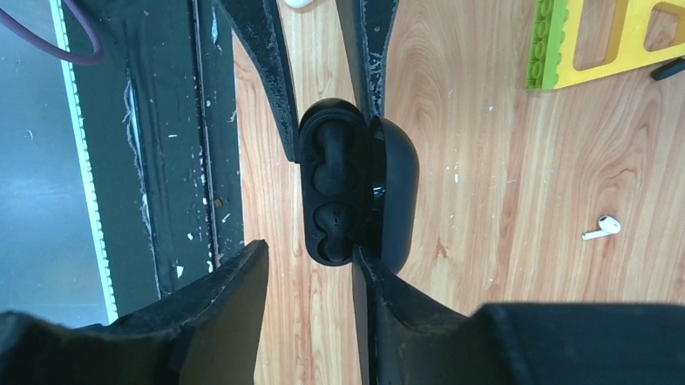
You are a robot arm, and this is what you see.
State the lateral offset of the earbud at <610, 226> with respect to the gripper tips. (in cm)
right by 27.9
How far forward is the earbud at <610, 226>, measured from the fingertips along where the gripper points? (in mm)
131
